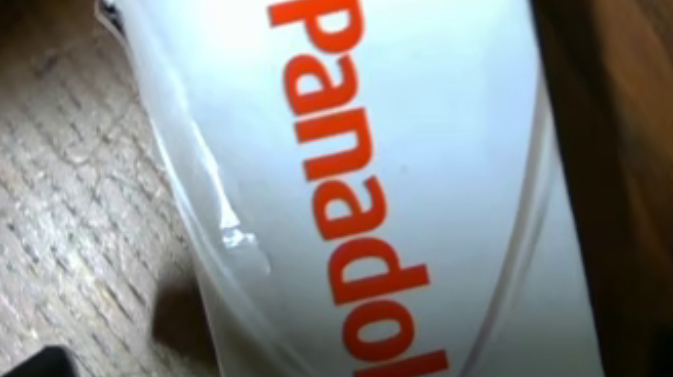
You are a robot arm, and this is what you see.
Query: I want to know how far point (x=544, y=91) is from the camera. A rough figure will do. Don't use digits.
Result: eight centimetres
Query: From this vantage point, how far off is point (x=464, y=25)? A rough figure will do. Don't use digits.
Result: eight centimetres
Query: Which of point (x=507, y=195) and point (x=74, y=181) is at the front, depth-wise?
Result: point (x=507, y=195)
Query: How far is point (x=21, y=244) to point (x=392, y=185)? A rough figure will do. Don't use digits.
Result: seven centimetres
Query: How far away does point (x=505, y=171) sit from the point where this was shot? A rough figure will do. Don't use digits.
Result: eight centimetres
Query: What's the z-distance of point (x=392, y=185) from the camera? A rough figure will do. Don't use digits.
Result: eight centimetres
Query: need distance point (x=507, y=195) to point (x=464, y=25)
A rough figure will do. Don't use digits.
Result: two centimetres
Query: Please tell me the depth of point (x=21, y=244) as seen from the camera. A rough figure will do. Don't use digits.
Result: eleven centimetres
